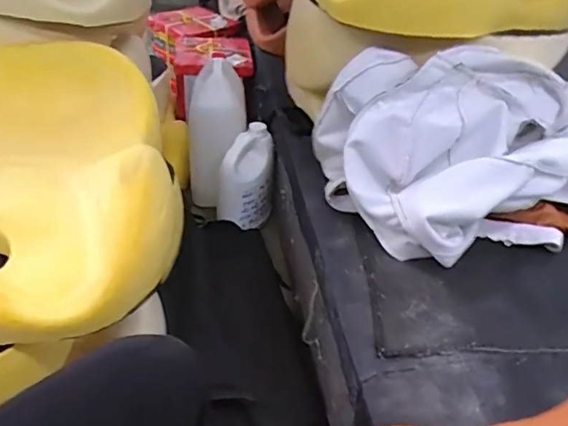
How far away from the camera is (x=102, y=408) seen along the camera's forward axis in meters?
0.489

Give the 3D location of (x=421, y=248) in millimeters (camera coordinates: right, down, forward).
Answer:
(236, 60, 911)

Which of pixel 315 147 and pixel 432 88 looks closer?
pixel 432 88

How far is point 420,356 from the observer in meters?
0.767

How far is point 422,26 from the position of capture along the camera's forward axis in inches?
42.72

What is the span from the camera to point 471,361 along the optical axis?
77.0 centimetres

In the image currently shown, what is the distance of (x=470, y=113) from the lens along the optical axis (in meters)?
0.955

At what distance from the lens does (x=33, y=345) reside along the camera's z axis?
75.5 centimetres

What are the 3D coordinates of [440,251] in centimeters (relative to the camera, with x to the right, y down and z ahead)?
(25.7, 6.3, 86.7)

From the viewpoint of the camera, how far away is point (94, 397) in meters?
0.490

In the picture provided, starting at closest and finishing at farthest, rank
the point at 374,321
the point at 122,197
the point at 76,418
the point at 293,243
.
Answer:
1. the point at 76,418
2. the point at 374,321
3. the point at 122,197
4. the point at 293,243

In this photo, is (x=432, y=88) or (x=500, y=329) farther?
(x=432, y=88)

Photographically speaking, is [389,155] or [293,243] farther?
[293,243]

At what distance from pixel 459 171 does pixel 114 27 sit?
0.925m

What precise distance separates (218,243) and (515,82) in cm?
69.9

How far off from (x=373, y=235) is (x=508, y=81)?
0.379 meters

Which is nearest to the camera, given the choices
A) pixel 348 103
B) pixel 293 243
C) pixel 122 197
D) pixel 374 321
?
pixel 374 321

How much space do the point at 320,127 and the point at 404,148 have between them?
209 millimetres

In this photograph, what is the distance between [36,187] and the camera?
3.332 ft

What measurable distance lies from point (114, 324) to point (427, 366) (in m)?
0.456

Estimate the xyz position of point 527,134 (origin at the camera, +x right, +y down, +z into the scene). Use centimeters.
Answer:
(44.5, -14.4, 96.5)

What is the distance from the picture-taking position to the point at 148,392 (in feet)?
1.641

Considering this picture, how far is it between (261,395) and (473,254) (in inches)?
18.13
